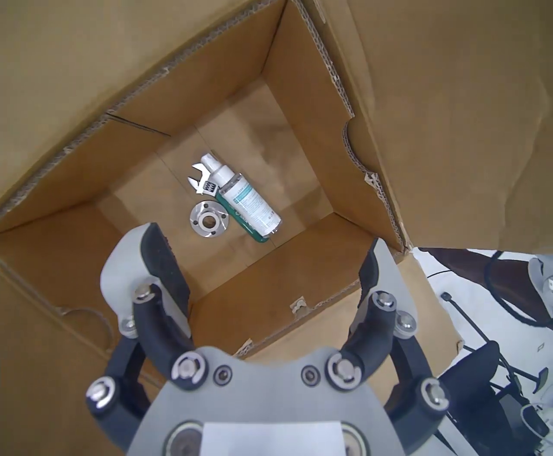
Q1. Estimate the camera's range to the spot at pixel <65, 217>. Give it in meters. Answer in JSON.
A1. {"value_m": 0.22}

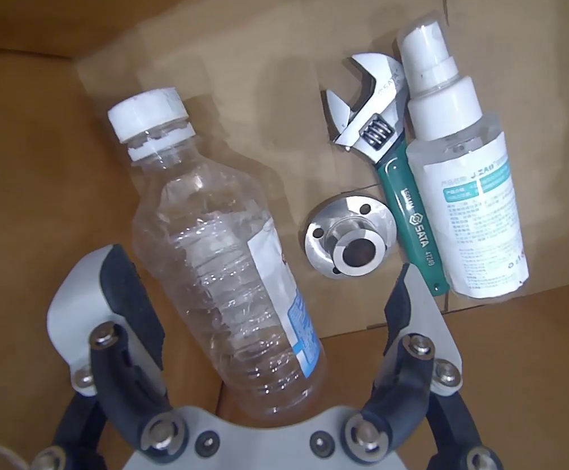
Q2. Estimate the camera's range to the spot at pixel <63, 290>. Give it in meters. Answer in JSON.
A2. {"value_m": 0.08}

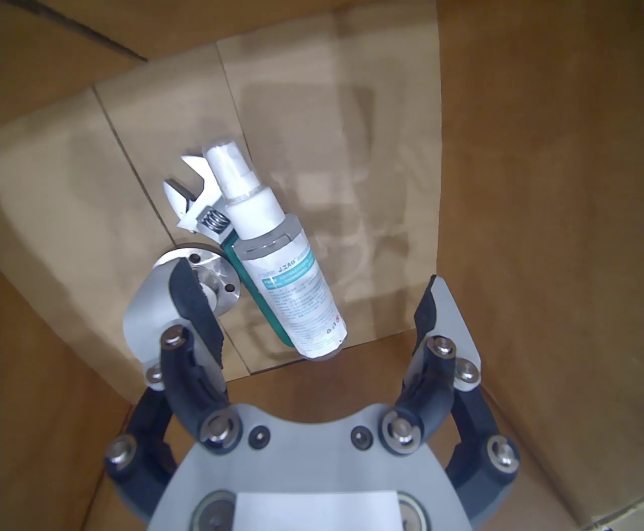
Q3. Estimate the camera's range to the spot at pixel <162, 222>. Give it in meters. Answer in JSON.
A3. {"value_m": 0.14}

